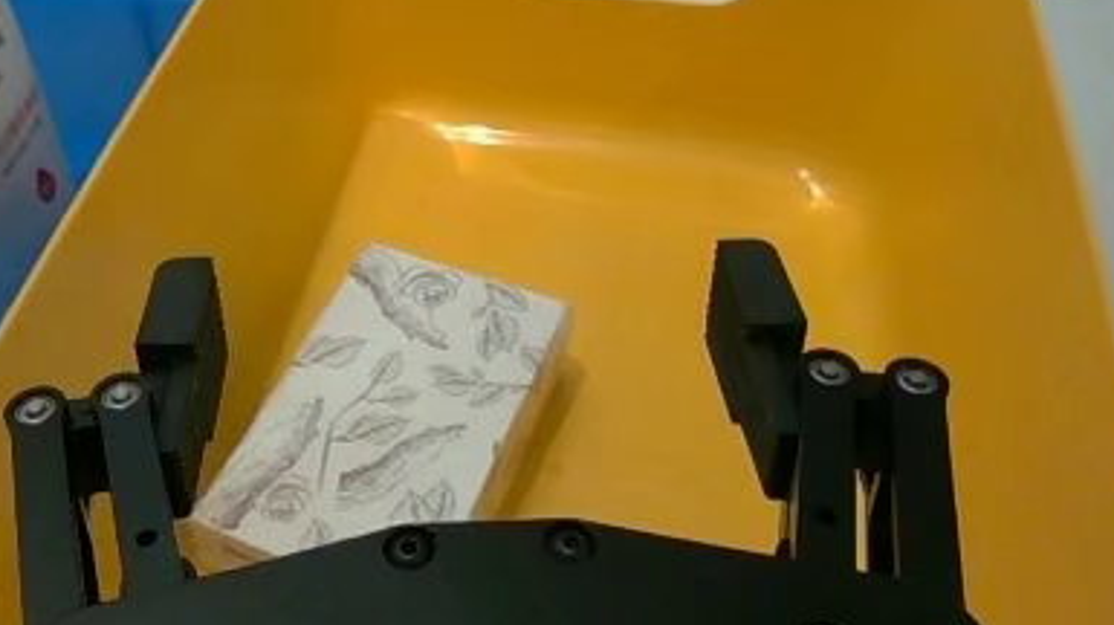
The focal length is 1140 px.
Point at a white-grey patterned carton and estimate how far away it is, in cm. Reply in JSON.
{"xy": [400, 412], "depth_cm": 29.6}
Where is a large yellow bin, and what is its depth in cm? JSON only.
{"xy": [368, 82], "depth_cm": 39.9}
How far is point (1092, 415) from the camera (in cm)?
19.7
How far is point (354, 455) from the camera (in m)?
0.29
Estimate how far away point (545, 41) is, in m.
0.38
